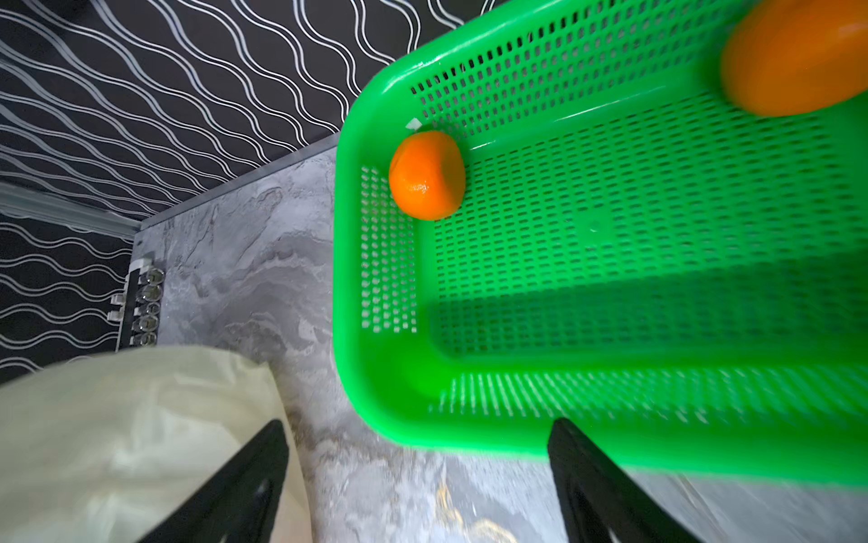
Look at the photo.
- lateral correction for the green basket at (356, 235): Left
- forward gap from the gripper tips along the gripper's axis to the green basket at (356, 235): 16.5 centimeters
